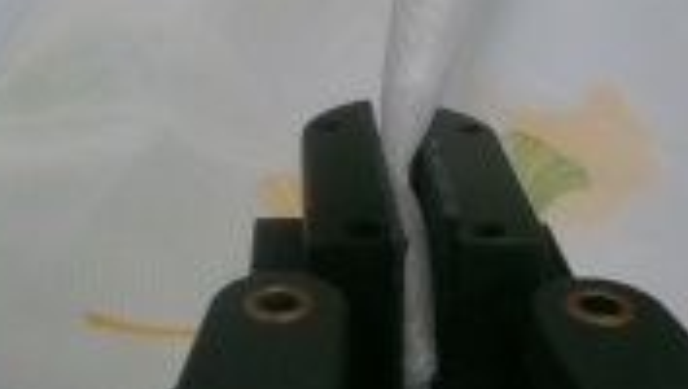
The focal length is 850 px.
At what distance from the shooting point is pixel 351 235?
0.286 feet

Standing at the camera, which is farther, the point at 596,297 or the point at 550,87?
the point at 550,87

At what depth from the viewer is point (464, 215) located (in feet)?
0.285

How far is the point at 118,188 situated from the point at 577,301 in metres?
0.113

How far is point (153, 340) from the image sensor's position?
15.2 cm

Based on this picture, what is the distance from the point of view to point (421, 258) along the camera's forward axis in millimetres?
94

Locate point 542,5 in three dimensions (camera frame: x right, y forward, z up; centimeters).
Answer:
(5.1, 21.8, 4.9)

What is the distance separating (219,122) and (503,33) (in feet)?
0.252

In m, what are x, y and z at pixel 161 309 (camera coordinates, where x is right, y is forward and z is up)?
(-0.034, 0.156, -0.021)

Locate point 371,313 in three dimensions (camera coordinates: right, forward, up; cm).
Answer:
(0.3, 8.5, -1.2)

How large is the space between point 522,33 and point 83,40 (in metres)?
0.106

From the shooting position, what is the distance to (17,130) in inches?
6.74

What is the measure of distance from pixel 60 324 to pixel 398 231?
88 millimetres

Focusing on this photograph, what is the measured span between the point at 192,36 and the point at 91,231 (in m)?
0.055

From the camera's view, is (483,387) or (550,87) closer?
(483,387)

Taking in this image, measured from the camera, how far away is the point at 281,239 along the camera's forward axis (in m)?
0.094

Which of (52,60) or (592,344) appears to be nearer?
(592,344)

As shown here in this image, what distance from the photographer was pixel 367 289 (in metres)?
0.085

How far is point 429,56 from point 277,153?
0.071m

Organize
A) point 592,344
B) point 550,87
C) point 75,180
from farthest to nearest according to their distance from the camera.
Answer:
point 550,87
point 75,180
point 592,344

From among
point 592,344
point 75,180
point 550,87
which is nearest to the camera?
point 592,344

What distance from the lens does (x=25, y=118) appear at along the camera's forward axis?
0.568 feet

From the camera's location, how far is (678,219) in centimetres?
18.5
